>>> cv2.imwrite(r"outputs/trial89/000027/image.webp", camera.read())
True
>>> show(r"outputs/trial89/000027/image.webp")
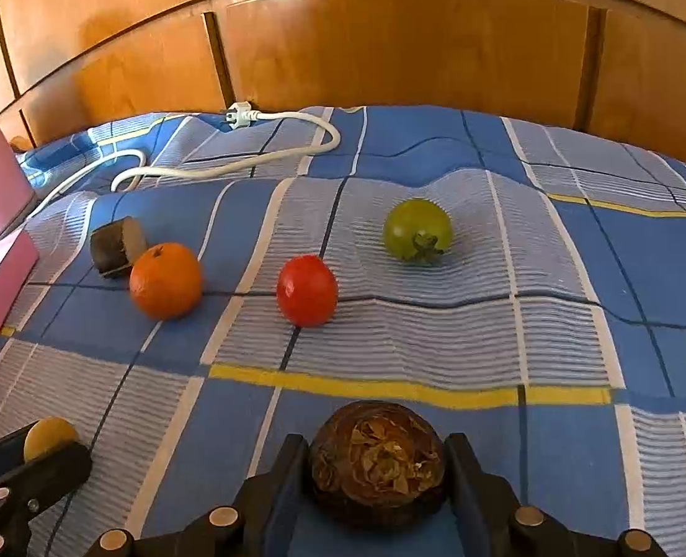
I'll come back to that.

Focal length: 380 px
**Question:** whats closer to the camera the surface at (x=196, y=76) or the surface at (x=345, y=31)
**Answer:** surface at (x=345, y=31)

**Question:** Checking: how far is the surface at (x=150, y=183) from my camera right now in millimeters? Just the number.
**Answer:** 268

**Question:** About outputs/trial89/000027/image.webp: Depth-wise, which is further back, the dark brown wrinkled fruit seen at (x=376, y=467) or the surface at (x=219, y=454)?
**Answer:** surface at (x=219, y=454)

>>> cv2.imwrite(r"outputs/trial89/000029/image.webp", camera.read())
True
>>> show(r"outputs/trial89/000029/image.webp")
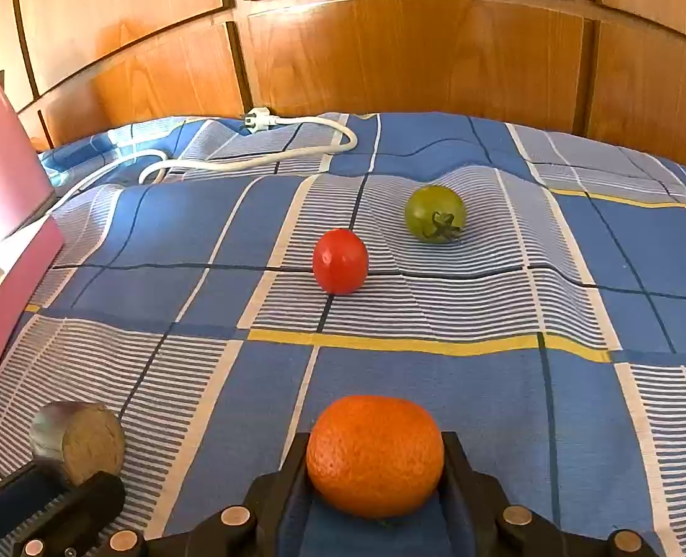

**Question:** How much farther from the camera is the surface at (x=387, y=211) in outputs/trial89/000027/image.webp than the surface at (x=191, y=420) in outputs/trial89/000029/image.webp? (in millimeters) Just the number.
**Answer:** 82

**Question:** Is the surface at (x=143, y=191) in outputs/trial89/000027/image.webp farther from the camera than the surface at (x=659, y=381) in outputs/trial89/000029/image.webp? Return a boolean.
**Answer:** True

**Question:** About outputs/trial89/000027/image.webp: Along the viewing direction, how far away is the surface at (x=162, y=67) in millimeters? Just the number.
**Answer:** 365

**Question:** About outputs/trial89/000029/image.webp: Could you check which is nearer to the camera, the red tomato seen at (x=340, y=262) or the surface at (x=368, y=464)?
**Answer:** surface at (x=368, y=464)

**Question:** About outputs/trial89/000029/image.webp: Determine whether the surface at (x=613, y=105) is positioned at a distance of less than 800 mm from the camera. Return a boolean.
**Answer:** True

